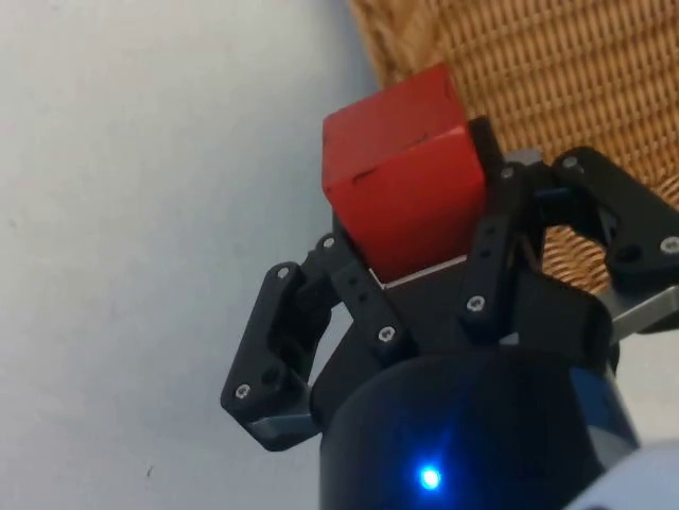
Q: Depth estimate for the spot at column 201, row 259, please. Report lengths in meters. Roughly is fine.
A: ~0.42 meters.
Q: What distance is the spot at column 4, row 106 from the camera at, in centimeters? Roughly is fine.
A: ~36 centimeters.
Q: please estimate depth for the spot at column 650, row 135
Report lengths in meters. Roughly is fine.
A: ~0.37 meters.
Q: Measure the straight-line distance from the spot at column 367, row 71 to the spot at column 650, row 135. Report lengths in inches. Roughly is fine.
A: ~6 inches.
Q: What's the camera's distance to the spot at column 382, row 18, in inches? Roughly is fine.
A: ~11 inches.
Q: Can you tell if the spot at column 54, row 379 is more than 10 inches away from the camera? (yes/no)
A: Yes.
